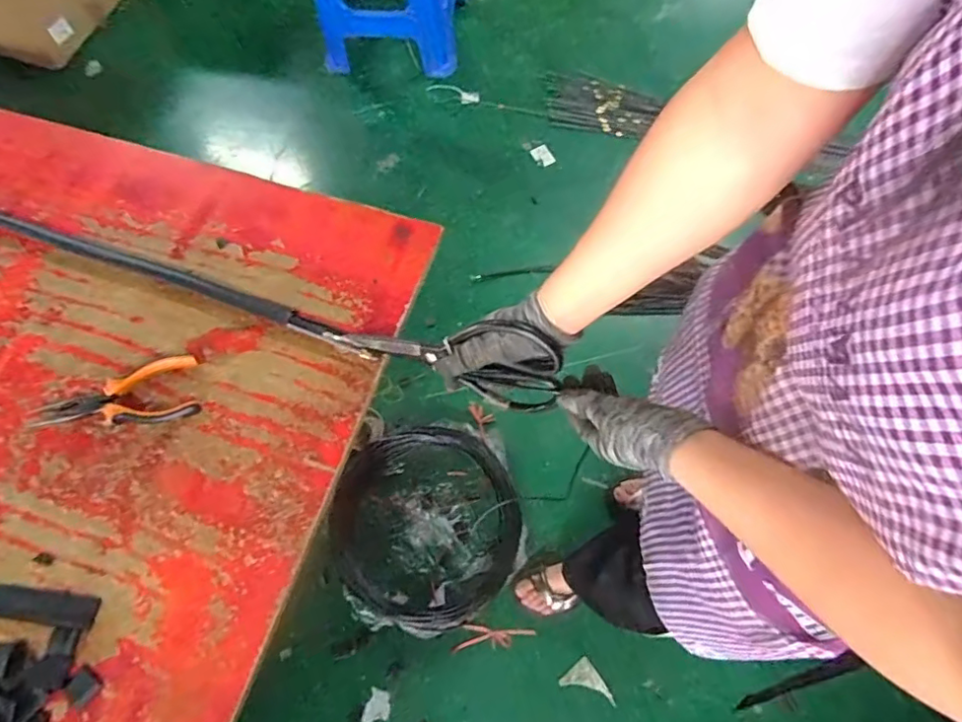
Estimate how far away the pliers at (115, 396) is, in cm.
56.4
